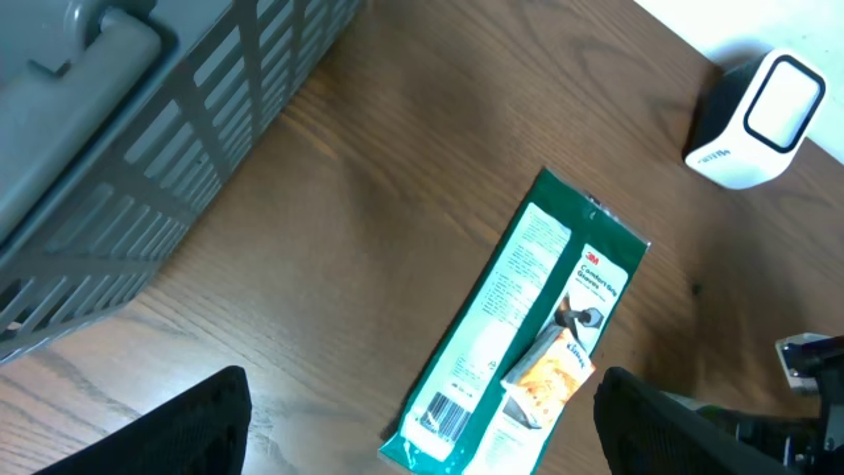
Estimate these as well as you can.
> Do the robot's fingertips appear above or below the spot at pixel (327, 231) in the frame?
Below.
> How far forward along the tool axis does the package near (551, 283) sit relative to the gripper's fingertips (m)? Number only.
0.275
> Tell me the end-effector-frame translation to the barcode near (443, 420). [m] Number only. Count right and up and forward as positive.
(0.016, -0.223, 0.185)
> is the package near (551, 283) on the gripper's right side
Yes.
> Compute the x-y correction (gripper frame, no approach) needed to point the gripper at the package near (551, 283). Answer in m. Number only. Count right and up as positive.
(0.119, -0.143)
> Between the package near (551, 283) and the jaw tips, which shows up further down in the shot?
The jaw tips.
